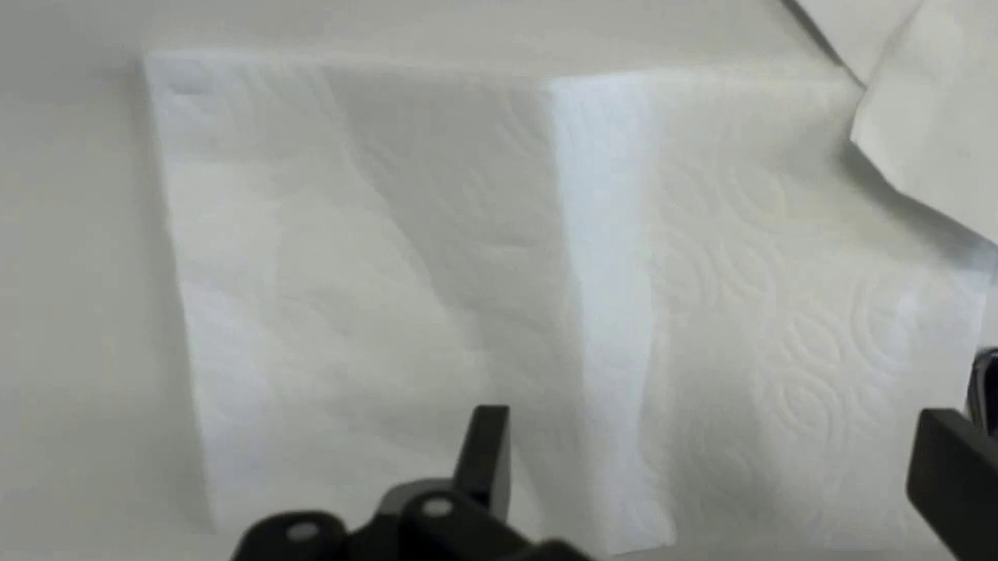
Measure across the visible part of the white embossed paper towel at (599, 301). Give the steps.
Physical size ≈ 27.9 cm
Edge pixels: (184, 302), (983, 301)
Size in pixels = √((983 − 184)² + (302 − 301)²) = 799 px
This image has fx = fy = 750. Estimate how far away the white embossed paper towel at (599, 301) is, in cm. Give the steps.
Depth = focal length × physical size / size in pixels = 750 × 27.9 / 799 = 26.2 cm
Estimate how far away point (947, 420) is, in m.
0.149
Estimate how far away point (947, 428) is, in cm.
14.7
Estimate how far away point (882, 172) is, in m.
0.247
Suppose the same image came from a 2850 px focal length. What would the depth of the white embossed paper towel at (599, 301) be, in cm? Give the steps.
Depth = focal length × physical size / size in pixels = 2850 × 27.9 / 799 = 99.5 cm
